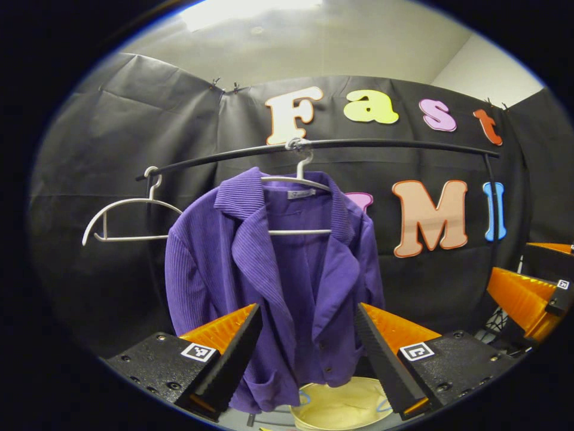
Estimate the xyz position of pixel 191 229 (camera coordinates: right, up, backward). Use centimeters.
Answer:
(-12.0, -1.9, -21.8)

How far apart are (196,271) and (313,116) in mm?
744

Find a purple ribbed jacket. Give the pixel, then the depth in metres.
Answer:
(274, 269), 0.226 metres

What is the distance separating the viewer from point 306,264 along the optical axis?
0.335m

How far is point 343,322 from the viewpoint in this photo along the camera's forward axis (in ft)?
1.008

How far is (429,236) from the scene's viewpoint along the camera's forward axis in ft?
1.750

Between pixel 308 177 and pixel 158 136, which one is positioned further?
pixel 158 136

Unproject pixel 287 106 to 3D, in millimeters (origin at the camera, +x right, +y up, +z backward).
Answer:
(-14, 536, -711)

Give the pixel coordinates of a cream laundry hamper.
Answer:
(339, 410)

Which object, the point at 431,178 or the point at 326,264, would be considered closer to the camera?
the point at 326,264

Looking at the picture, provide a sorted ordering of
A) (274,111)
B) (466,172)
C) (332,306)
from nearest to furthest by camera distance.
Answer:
(332,306) → (466,172) → (274,111)

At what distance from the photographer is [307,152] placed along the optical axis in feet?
1.058

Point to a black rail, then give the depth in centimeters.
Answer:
[345,145], 30.4 centimeters

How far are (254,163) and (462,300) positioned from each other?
110.3cm

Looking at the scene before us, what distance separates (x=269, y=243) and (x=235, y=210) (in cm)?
6.4

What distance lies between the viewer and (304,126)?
27.03 inches

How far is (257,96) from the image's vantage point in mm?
801

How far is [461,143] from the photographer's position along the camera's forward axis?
1.685 ft

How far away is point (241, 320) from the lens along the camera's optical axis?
11.6cm

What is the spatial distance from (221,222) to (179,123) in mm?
655

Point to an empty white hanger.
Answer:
(124, 215)
